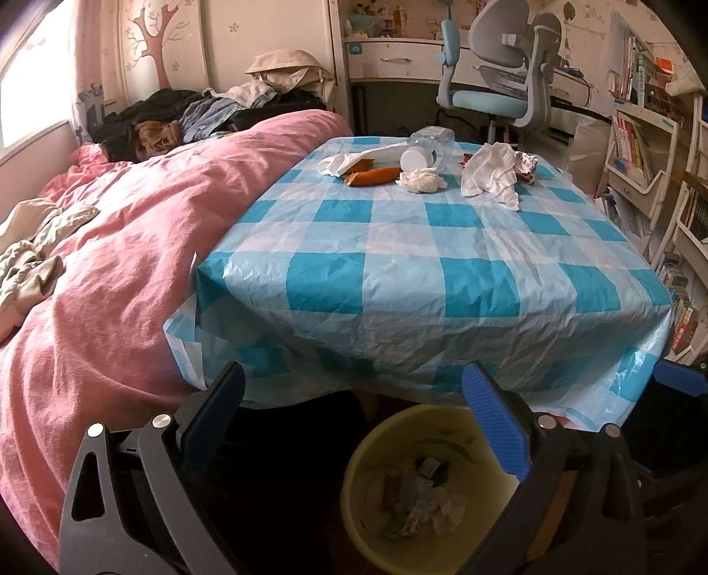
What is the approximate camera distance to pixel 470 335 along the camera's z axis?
183mm

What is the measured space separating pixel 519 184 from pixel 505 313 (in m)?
0.28

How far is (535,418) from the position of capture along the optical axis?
2.55 inches

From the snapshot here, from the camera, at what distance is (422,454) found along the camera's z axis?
397 mm

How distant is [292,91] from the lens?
846mm

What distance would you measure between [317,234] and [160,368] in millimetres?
172

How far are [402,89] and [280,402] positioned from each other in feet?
5.61

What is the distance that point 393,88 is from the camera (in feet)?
4.27

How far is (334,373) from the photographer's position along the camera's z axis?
28.0 cm

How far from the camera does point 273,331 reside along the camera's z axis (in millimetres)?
233

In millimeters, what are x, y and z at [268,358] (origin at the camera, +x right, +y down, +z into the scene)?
(-78, 66, 242)

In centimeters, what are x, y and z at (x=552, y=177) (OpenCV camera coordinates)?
(36.5, -20.1, 36.8)

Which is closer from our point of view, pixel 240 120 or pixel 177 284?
pixel 177 284

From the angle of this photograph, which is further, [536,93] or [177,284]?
[536,93]

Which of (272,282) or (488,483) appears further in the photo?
(488,483)

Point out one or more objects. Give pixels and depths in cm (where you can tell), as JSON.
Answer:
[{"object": "smaller tissue wad", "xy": [421, 182], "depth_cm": 30.5}, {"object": "desk chair", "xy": [509, 75]}, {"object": "large crumpled white tissue", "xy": [491, 171], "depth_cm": 31.0}, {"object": "orange wrapper", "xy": [375, 175], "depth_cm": 32.3}, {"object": "clear crushed plastic bottle", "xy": [431, 135]}, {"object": "white bottle", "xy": [419, 155], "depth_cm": 30.9}]

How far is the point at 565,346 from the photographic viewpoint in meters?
0.17
